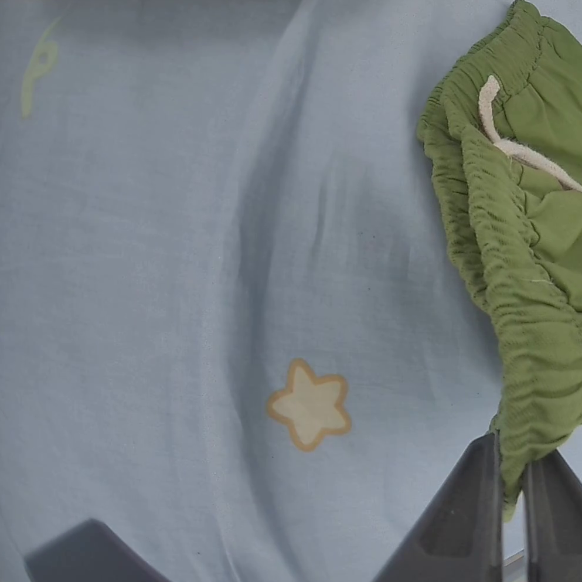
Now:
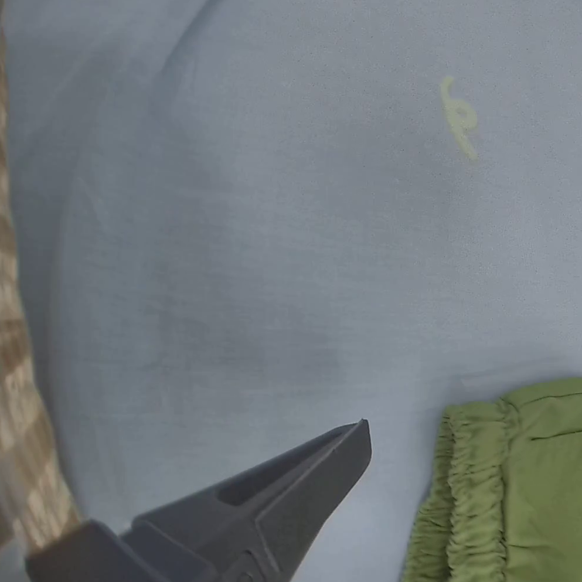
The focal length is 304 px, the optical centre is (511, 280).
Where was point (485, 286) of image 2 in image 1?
[542, 5]
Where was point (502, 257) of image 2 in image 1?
[550, 4]
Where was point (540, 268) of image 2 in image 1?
[569, 23]
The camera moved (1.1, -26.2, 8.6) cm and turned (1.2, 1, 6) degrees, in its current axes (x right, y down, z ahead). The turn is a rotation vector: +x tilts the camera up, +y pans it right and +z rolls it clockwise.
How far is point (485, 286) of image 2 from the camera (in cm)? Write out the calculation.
In image 1: (542, 5)
Lens distortion: too large to triangulate
Depth by eye ≈ 14.9 cm
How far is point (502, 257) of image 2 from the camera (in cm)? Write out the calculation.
In image 1: (550, 4)
Lens distortion: too large to triangulate
Depth by eye ≈ 16.0 cm
